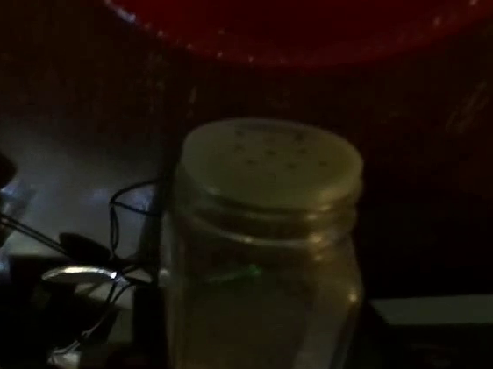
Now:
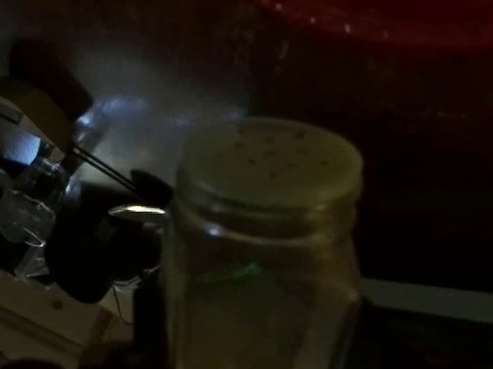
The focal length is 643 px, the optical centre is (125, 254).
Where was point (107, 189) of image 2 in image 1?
[37, 257]
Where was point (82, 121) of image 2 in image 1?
[6, 192]
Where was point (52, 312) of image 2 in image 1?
out of view
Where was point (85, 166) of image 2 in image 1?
[14, 237]
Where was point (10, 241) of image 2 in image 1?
out of view
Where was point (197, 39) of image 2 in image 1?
[113, 95]
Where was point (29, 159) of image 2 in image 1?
out of view
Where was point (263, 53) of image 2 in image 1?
[175, 102]
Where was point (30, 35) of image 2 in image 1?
out of view
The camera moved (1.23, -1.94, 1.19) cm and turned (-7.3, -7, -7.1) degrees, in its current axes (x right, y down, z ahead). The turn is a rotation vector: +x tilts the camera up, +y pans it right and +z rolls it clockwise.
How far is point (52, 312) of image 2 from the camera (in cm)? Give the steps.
Same point in image 1: out of view, so can't triangulate
Depth ≈ 191.1 cm
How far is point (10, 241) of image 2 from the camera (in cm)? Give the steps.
Same point in image 1: out of view, so can't triangulate
Depth ≈ 78.7 cm
